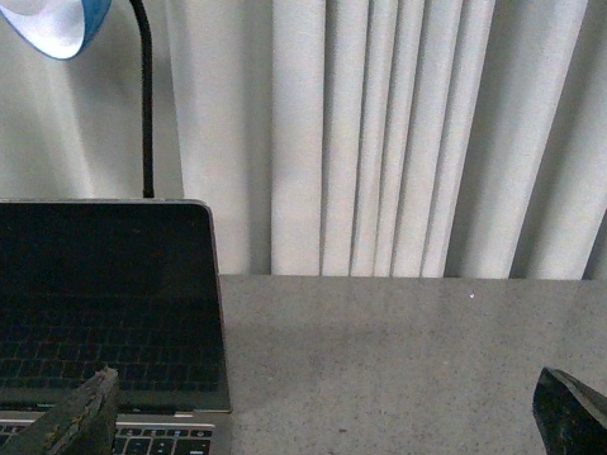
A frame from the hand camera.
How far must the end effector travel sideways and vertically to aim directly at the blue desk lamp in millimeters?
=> Move 164 mm to the left and 58 mm up to align with the blue desk lamp.
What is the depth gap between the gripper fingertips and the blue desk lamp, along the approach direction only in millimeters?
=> The blue desk lamp is 320 mm ahead.
